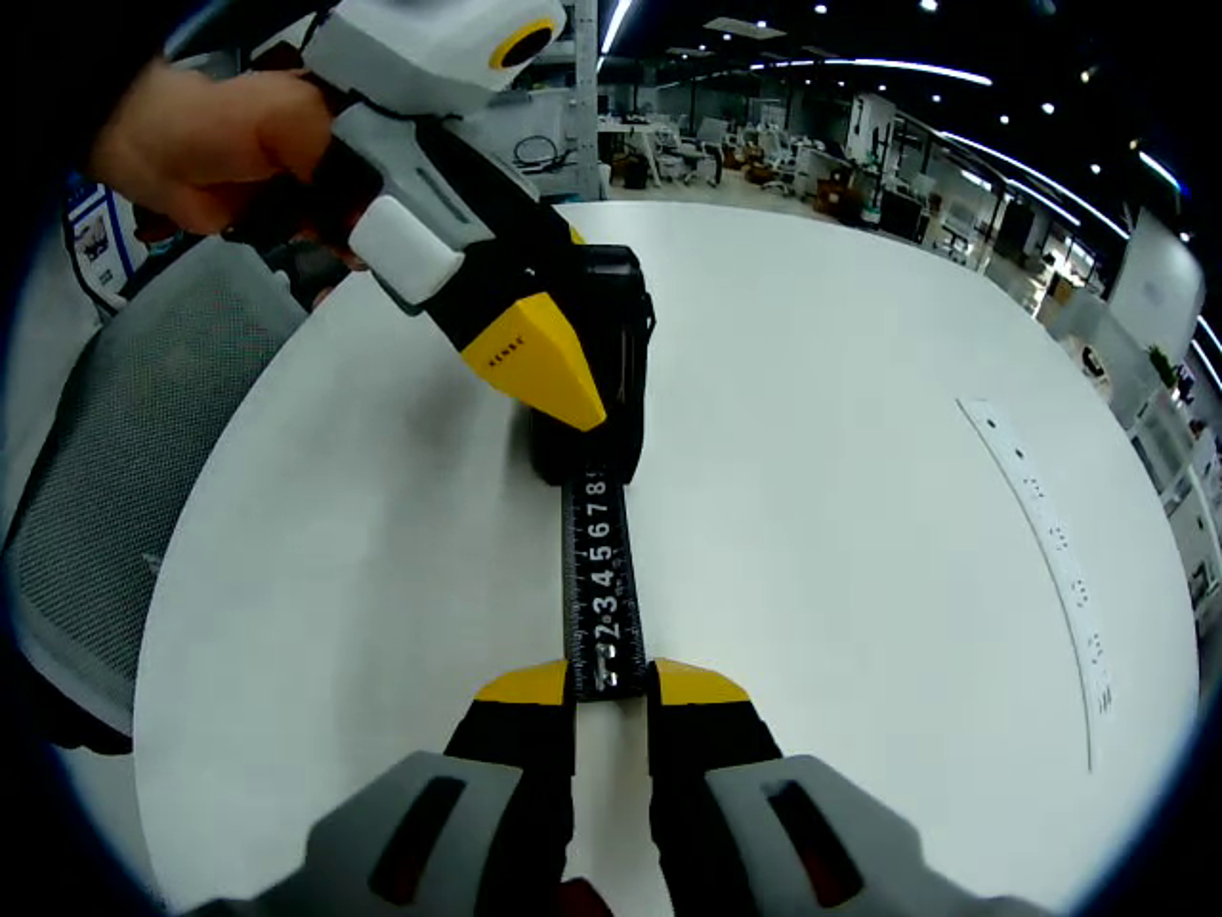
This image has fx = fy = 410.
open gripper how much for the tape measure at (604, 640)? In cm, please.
~2.2 cm.

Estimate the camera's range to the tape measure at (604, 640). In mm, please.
~116 mm.

